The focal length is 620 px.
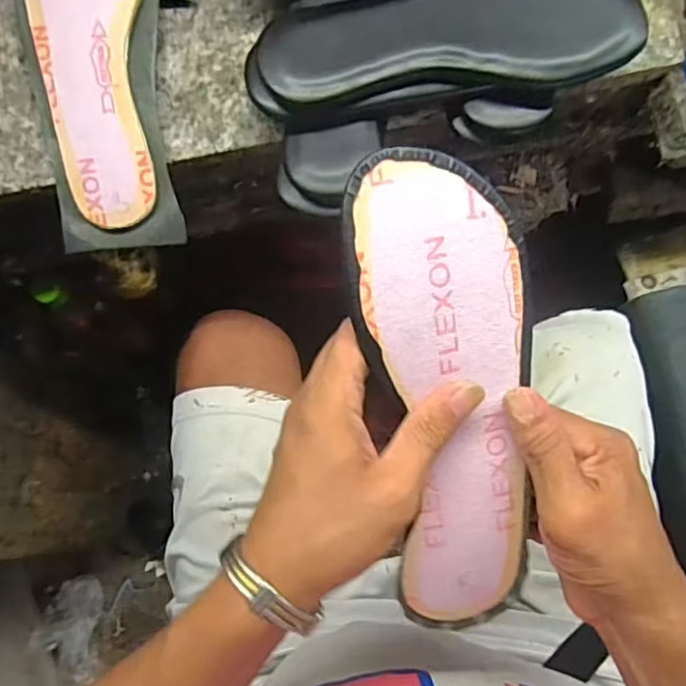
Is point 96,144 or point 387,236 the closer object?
point 387,236

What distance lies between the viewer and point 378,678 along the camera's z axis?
1.206 feet

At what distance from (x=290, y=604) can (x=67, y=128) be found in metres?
0.369

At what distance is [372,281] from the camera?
0.967 ft

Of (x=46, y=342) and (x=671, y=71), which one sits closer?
(x=671, y=71)

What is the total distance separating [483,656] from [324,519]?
0.225 meters

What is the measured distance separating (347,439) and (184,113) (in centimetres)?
30.8

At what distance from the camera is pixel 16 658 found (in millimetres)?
972

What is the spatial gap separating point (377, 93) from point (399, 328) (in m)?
0.205

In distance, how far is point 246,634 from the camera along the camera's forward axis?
271 mm

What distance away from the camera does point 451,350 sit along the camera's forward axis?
1.029 ft

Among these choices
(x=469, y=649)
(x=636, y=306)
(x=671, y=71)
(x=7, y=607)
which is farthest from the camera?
(x=7, y=607)

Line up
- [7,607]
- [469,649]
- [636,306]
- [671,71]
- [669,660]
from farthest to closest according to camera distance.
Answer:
[7,607], [636,306], [671,71], [469,649], [669,660]

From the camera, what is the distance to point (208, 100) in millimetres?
476

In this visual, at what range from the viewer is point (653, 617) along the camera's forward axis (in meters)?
0.285

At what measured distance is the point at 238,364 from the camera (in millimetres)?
536

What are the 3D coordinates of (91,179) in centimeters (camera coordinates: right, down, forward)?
(-17.7, -11.4, 45.6)

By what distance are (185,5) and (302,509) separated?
39.7 centimetres

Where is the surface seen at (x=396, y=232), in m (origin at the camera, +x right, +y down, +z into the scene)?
(0.026, -0.050, 0.296)

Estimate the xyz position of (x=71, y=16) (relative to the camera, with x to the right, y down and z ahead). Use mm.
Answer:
(-188, -225, 461)

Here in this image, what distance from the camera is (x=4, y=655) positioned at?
3.124ft

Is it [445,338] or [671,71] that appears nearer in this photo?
[445,338]

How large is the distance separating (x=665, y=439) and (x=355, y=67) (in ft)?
1.494
